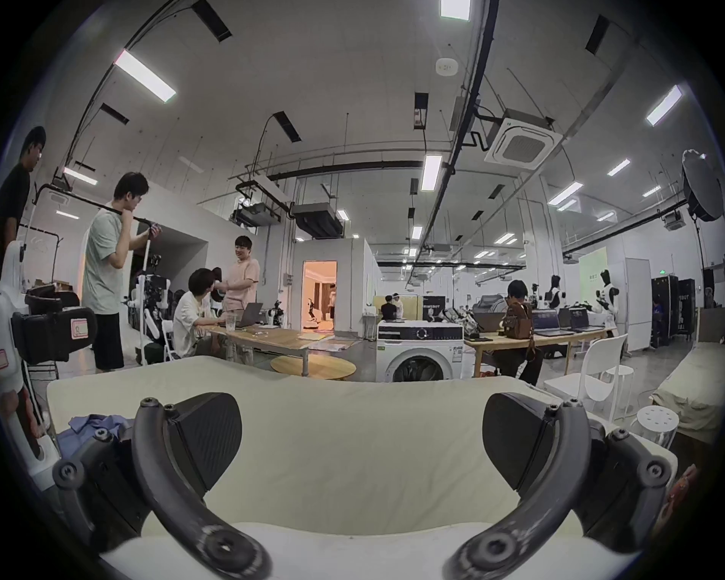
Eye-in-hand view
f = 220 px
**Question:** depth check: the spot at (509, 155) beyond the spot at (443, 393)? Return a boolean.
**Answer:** true

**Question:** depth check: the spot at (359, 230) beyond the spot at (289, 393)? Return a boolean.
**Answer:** true

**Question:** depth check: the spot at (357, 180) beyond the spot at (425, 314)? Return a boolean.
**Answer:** false

